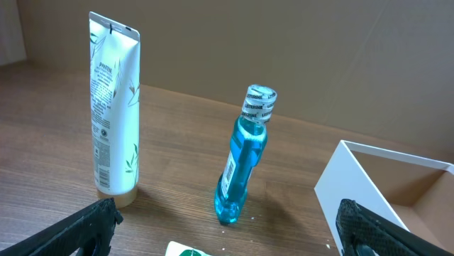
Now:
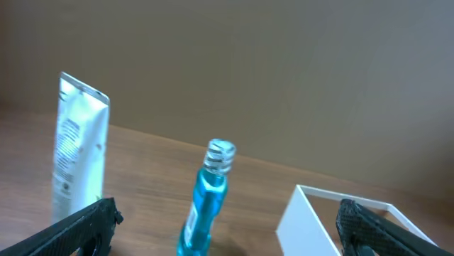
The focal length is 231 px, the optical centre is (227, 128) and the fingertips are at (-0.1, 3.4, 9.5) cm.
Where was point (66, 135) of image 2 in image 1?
[99, 80]
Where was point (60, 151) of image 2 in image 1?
[95, 97]
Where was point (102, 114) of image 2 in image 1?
[134, 52]
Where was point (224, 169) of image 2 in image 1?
[264, 117]
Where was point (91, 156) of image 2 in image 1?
[125, 100]
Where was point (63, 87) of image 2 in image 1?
[92, 29]
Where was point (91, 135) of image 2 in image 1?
[123, 77]
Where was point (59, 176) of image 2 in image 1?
[97, 123]
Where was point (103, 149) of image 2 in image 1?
[137, 93]
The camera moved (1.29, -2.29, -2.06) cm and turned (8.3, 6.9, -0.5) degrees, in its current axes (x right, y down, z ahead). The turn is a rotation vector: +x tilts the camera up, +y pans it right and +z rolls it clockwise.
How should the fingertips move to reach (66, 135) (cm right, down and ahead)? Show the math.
Same point in image 1: (99, 80)
Lens distortion: small
With the camera's turn undone = (99, 80) rotated by (-8.3, -6.9, 0.5) degrees = (63, 110)
Parallax in y = 110 − 135 = -25 px
Pixels from centre = 110 − 128 = -18 px
Depth = (focal length × move down − pixels from centre × move ahead) / parallax = (231 × (-2.29) − (-18) × (-2.06)) / (-25) = (-528.99 − 37.08) / (-25) = -566.07 / (-25) = 22.6 cm
Right of the camera ≈ -16.0 cm
Down from the camera ≈ 0.7 cm
From the fingertips = (right, down, depth) − fingertips = (-16.0, 0.7, 22.6) − (-0.1, 3.4, 9.5) = (-15.9, -2.7, 13.1) cm
Between the fingers? no
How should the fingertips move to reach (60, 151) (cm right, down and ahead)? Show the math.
Same point in image 1: (95, 97)
Lens distortion: small
With the camera's turn undone = (95, 97) rotated by (-8.3, -6.9, 0.5) degrees = (57, 128)
Parallax in y = 128 − 151 = -23 px
Pixels from centre = 128 − 128 = 0 px
Depth = (focal length × move down − pixels from centre × move ahead) / parallax = (231 × (-2.29) − 0 × (-2.06)) / (-23) = (-528.99 − 0) / (-23) = -528.99 / (-23) = 23.0 cm
Right of the camera ≈ -16.8 cm
Down from the camera ≈ 2.3 cm
From the fingertips = (right, down, depth) − fingertips = (-16.8, 2.3, 23.0) − (-0.1, 3.4, 9.5) = (-16.7, -1.1, 13.5) cm
Between the fingers? no
